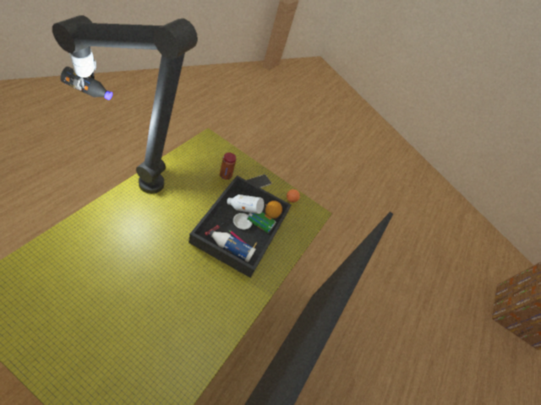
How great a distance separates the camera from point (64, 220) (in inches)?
51.17

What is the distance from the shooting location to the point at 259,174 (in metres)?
1.73

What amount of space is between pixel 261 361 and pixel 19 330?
4.151 feet

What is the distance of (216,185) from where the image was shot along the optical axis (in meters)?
1.61

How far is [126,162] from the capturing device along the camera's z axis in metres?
2.54

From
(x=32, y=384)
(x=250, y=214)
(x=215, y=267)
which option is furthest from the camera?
(x=250, y=214)

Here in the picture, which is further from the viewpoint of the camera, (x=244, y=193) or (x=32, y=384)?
(x=244, y=193)

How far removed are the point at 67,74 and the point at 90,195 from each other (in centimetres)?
126.1

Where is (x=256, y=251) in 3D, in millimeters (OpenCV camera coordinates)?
(-61, 213, 1441)

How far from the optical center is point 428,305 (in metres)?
2.47

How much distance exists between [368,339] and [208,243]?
1.45m

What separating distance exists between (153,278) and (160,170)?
0.46 m

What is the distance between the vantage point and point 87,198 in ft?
7.43

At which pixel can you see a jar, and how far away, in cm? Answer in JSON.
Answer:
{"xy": [227, 165], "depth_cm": 156.3}

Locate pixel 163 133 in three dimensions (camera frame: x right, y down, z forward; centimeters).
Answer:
(-39.7, -25.6, 122.2)

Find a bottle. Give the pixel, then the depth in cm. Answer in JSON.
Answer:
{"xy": [233, 245], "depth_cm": 135.7}

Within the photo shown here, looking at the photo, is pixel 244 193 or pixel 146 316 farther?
pixel 244 193

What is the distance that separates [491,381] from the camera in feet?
7.29

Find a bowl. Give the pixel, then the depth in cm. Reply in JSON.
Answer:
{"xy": [242, 221], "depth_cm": 151.1}

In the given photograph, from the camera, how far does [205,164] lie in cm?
167.6
